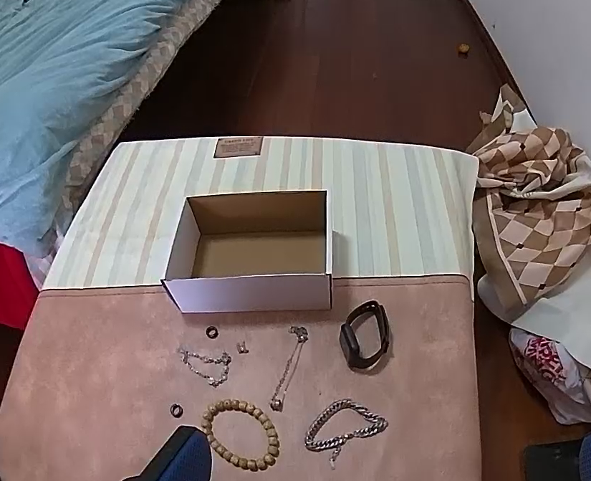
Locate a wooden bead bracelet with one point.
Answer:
(241,435)

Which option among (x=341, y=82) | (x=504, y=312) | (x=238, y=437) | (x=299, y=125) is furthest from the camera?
(x=341, y=82)

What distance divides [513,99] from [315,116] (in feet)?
2.147

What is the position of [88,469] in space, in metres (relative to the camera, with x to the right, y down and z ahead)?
(-0.240, 0.230, 0.397)

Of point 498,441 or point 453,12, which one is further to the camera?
point 453,12

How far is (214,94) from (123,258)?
1196mm

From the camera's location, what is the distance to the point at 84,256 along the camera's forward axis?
22.84 inches

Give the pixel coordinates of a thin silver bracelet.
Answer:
(207, 365)

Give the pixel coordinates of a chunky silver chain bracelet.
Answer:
(347, 426)

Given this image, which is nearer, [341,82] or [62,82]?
[62,82]

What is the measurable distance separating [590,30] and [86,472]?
134.5 centimetres

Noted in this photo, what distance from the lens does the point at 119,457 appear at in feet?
1.322

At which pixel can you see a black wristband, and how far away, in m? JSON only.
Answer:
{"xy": [367, 335], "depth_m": 0.465}

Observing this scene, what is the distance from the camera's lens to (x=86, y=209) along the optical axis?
0.640 m

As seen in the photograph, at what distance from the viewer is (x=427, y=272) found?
1.669 ft

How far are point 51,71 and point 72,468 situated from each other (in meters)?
0.653

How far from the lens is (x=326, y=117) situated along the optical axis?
1466 mm

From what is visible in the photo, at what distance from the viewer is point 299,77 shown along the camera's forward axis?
1.654 m

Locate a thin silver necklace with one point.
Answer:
(288,369)

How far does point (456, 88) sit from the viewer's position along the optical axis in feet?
5.124

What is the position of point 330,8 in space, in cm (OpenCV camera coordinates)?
(12.1, -123.2, 211.9)

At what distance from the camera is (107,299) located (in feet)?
1.741
